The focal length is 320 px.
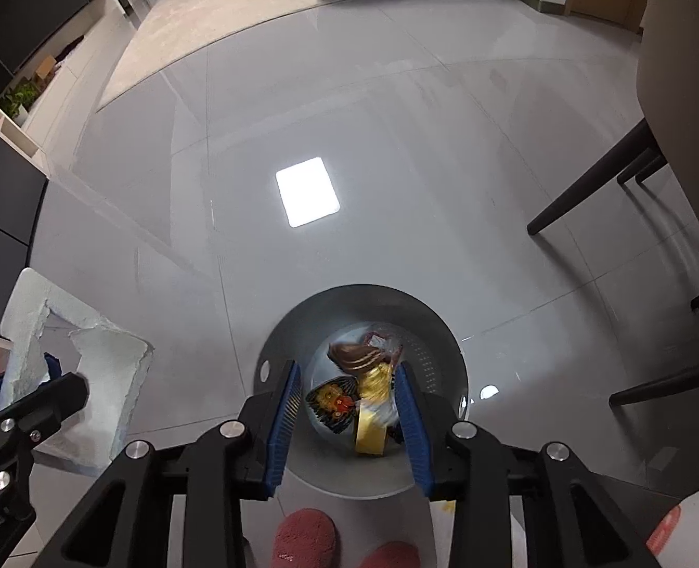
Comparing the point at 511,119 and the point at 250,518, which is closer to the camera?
the point at 250,518

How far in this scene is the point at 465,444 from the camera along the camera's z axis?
7.1cm

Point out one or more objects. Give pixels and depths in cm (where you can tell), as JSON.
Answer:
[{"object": "grey bin", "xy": [438, 331]}, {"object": "brown-and-gold wrapper", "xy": [365, 367], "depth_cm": 50.4}]

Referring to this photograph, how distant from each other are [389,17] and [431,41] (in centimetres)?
28.1

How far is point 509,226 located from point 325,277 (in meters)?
0.406

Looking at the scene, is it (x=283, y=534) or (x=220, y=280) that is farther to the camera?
(x=220, y=280)

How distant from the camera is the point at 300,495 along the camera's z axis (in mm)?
497

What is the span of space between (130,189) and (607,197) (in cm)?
137.4

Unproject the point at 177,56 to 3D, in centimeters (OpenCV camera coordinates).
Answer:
(-83.7, -112.5, 110.2)

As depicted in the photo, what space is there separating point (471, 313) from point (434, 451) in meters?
0.541

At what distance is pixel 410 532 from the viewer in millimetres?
450

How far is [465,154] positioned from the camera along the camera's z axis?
2.262 ft

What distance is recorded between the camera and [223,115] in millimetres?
844

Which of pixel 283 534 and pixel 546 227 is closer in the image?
pixel 283 534

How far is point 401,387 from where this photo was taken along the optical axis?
111mm

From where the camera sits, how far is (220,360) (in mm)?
599

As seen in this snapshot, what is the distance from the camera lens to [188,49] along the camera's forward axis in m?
1.106

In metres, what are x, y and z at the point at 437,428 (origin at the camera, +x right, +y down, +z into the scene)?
(0.025, 0.041, 0.082)
